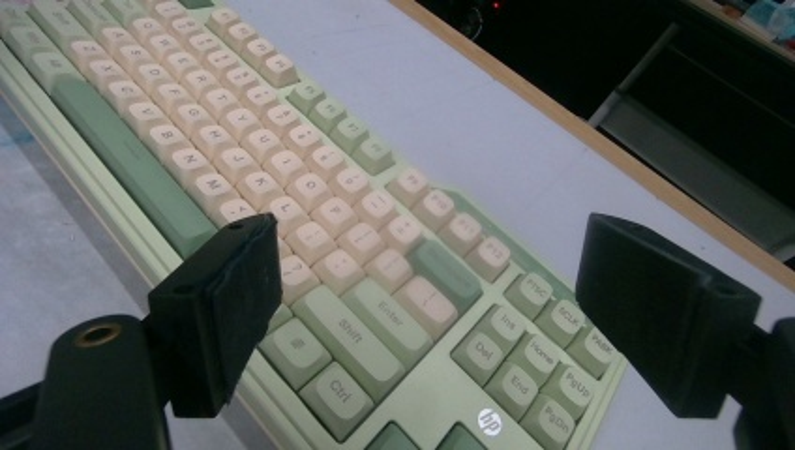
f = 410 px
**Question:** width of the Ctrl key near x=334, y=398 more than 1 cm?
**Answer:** yes

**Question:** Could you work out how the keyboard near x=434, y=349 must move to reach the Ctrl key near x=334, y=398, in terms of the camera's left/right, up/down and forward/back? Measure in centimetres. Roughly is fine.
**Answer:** left by 4, then down by 1, then back by 3

